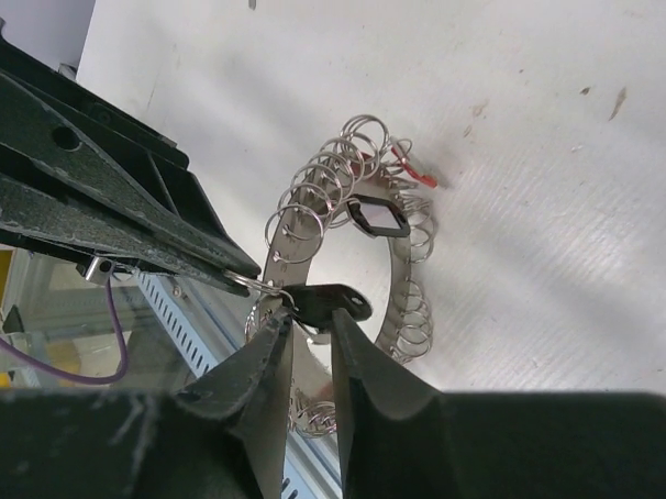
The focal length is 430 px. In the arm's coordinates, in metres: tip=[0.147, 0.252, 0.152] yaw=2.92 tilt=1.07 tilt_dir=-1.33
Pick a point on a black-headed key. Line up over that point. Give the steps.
Black-headed key: pixel (334, 298)
Going straight down, the gripper lands at: (459, 299)
Error right in the picture ≈ -0.003 m
Error up in the picture ≈ 0.005 m
Picture right, in the arm's axes = (cos(yaw), sin(yaw)) = (cos(2.92), sin(2.92)) = (-0.976, 0.220)
Picture up, in the arm's axes = (-sin(yaw), cos(yaw)) = (-0.220, -0.976)
Move = error right × picture right + error up × picture up = -0.003 × (-0.976, 0.220) + 0.005 × (-0.220, -0.976) = (0.002, -0.006) m
Goal = tip + move = (0.147, 0.252) + (0.002, -0.006) = (0.149, 0.246) m
Length of the move = √(0.002² + (-0.006)²) = 0.006 m
Lined up to begin with (within 0.02 m)? 0.006 < 0.02, so yes
